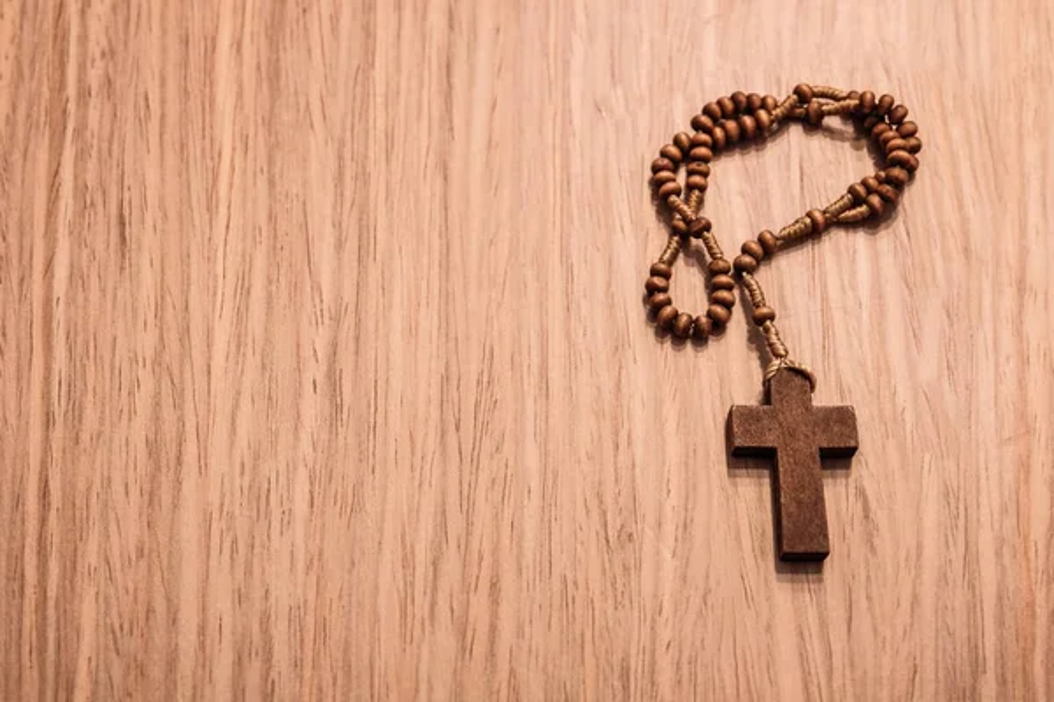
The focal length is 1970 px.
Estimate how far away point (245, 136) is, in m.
0.477
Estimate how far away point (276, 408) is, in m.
0.458
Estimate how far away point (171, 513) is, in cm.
45.2
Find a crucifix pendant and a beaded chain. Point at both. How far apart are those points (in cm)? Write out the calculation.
Crucifix pendant: pixel (794, 457), depth ≈ 44.9 cm
Beaded chain: pixel (747, 128), depth ≈ 47.2 cm
Offset across the image ≈ 7.8 cm
Depth offset = 47.2 - 44.9 = 2.3 cm
Total distance = √(offset across the image² + depth offset²) = √(7.8² + 2.3²) = 8.1 cm
